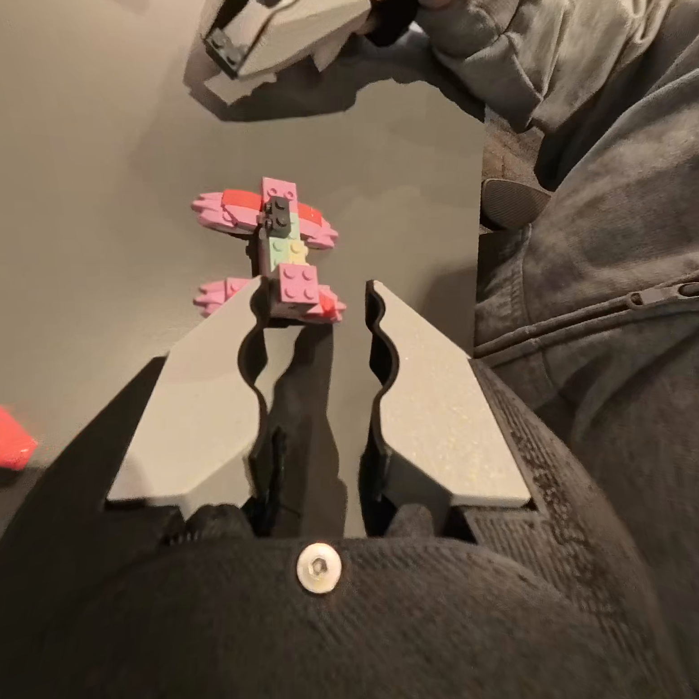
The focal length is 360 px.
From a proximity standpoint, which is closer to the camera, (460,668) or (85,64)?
(460,668)

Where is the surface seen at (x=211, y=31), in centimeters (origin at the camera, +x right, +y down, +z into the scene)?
(-6.0, -13.9, 14.3)

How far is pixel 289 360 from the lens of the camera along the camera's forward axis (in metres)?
0.163

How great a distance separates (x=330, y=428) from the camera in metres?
0.167

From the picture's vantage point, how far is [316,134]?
199 millimetres

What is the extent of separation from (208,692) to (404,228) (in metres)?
0.215

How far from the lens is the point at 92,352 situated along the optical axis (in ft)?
0.409

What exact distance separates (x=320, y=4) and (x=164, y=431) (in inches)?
7.03

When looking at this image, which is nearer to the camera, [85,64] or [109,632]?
[109,632]

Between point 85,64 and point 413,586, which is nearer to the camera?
point 413,586

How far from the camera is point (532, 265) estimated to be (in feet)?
0.746

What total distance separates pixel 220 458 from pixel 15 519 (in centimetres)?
3.5

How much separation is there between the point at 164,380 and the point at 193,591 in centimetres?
4.9

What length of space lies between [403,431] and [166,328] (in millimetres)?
107

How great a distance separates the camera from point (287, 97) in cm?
19.4

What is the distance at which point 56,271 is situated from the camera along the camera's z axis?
0.123m

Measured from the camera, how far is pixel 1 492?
10.6cm

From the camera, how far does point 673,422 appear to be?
0.154m

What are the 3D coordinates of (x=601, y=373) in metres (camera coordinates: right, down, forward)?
(0.110, 0.009, 0.170)

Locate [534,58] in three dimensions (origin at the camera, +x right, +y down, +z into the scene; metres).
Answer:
(0.137, -0.219, 0.265)

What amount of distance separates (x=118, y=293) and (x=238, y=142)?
0.321 feet
